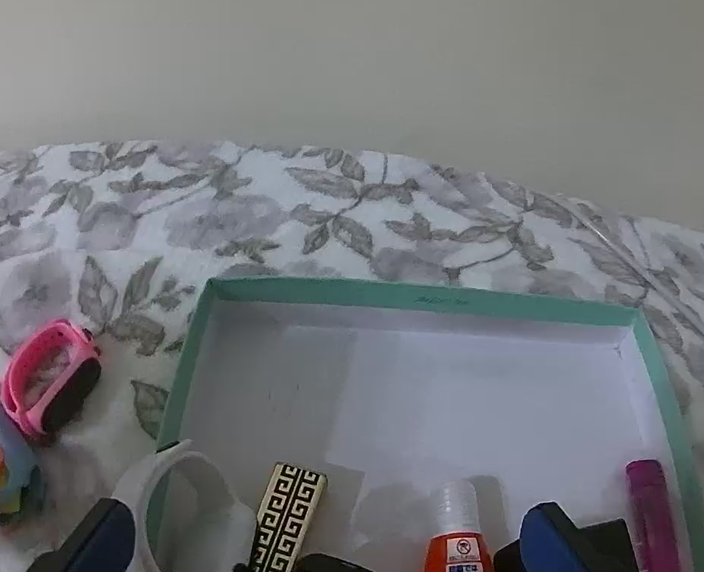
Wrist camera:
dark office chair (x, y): no dark office chair visible
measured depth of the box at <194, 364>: 195 mm
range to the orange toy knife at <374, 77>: not in view
